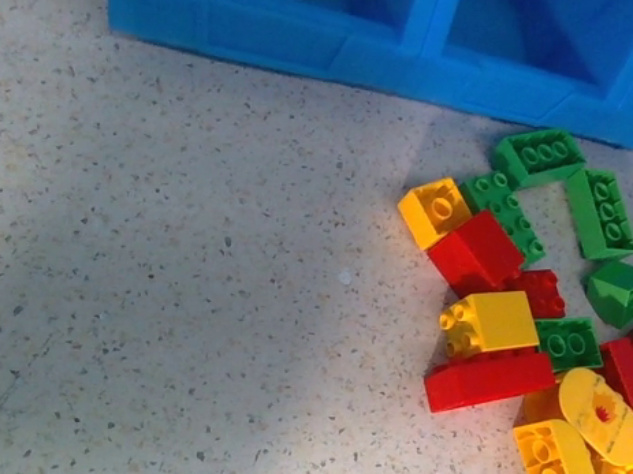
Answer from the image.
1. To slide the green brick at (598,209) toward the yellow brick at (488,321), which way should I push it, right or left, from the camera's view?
left
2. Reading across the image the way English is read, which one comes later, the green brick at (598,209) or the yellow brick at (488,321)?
the green brick
